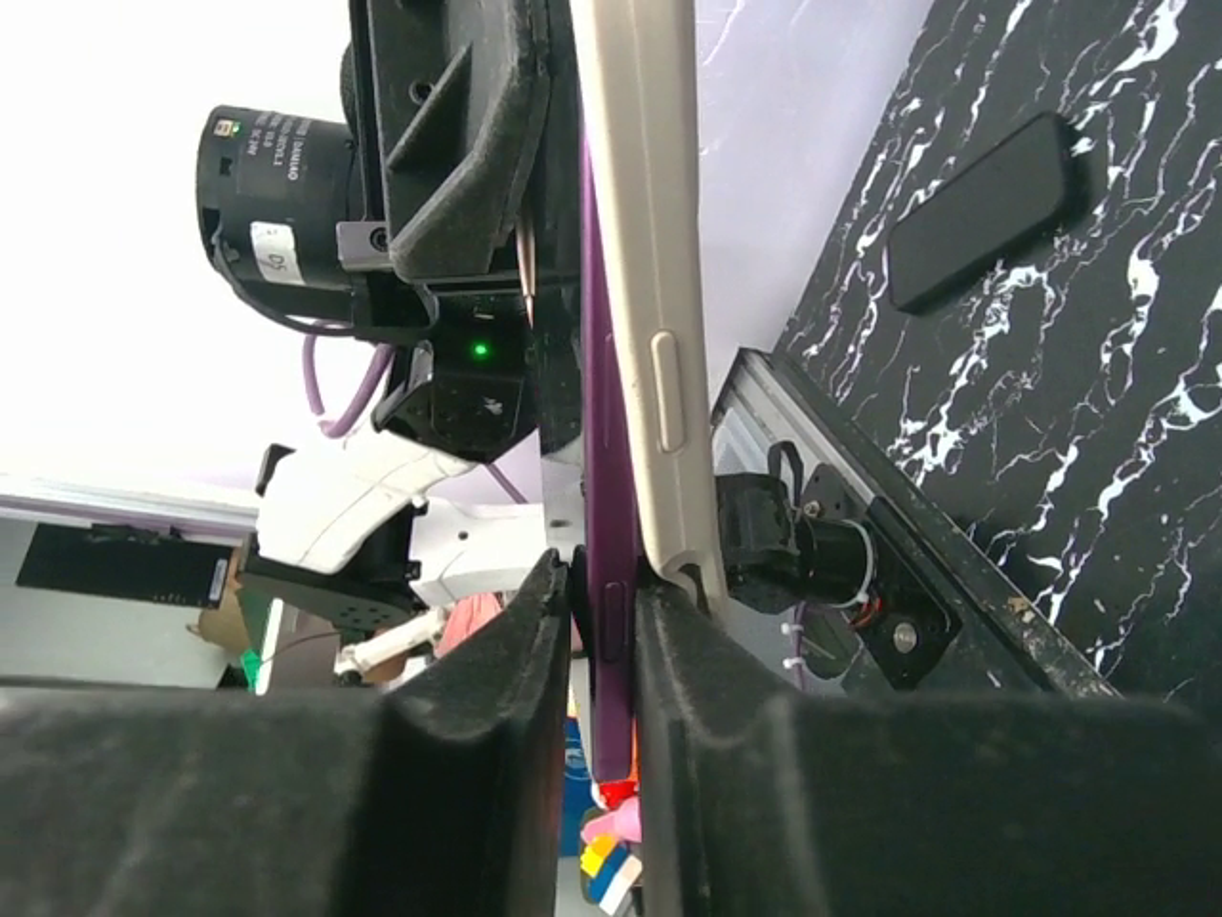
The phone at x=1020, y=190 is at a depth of 46.5 cm.
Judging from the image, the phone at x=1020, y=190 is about 15.1 cm long.
